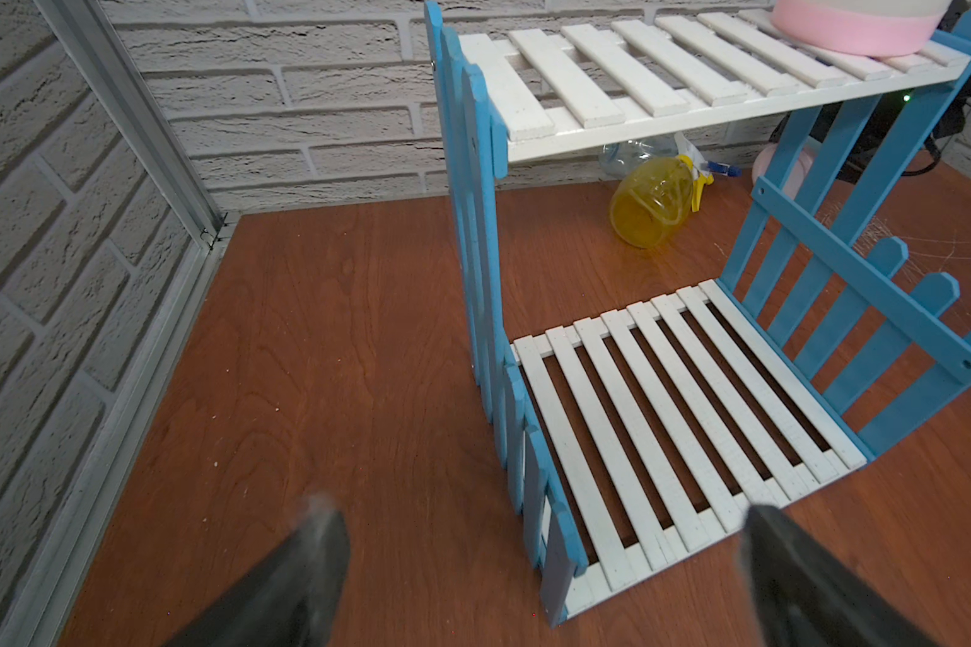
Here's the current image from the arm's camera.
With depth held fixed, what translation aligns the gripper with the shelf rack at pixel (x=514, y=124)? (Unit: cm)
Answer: Jog 1.3 cm left and 6.5 cm up.
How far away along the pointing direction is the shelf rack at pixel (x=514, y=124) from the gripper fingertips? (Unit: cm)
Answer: Roughly 10.9 cm ahead of the tips.
